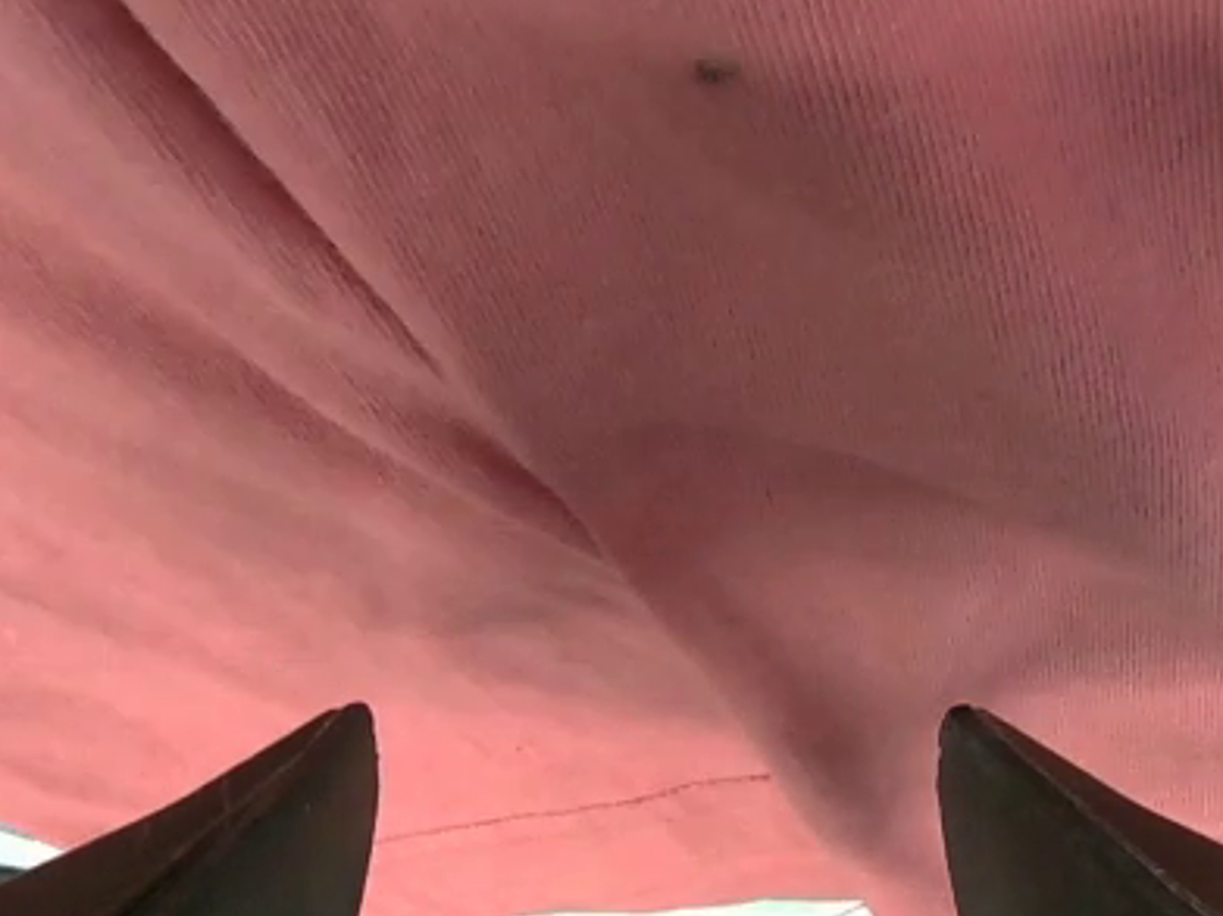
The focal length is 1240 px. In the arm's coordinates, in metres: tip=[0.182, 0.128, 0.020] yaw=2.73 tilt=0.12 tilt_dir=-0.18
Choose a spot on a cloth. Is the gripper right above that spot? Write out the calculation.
Cloth: pixel (664, 307)
Going straight down, the gripper lands at: (666, 655)
Error right in the picture ≈ 0.000 m
Error up in the picture ≈ 0.052 m
Picture right, in the arm's axes = (cos(yaw), sin(yaw)) = (cos(2.73), sin(2.73)) = (-0.916, 0.400)
Picture up, in the arm's axes = (-sin(yaw), cos(yaw)) = (-0.400, -0.916)
Move = error right · picture right + error up · picture up = 0.000 · (-0.916, 0.400) + 0.052 · (-0.400, -0.916) = (-0.021, -0.048) m
New position = tip + move = (0.182, 0.128) + (-0.021, -0.048) = (0.161, 0.080) m
Length of the move = √((-0.021)² + (-0.048)²) = 0.052 m
Lined up (within 0.02 m)? 0.052 ≥ 0.02, so no
